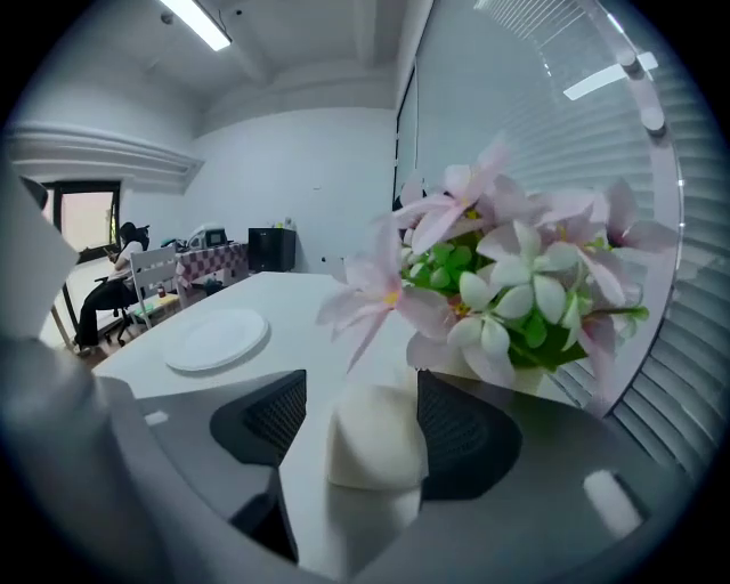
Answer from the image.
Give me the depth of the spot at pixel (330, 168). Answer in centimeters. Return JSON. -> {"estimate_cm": 179.1}
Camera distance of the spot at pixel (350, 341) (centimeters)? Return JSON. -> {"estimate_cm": 23.4}
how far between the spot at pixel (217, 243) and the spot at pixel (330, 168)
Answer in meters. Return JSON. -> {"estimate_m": 1.499}
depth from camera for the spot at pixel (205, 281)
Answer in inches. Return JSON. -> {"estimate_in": 69.6}
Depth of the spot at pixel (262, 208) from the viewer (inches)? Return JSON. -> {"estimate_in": 75.3}
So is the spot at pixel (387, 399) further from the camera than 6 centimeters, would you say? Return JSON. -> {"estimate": true}
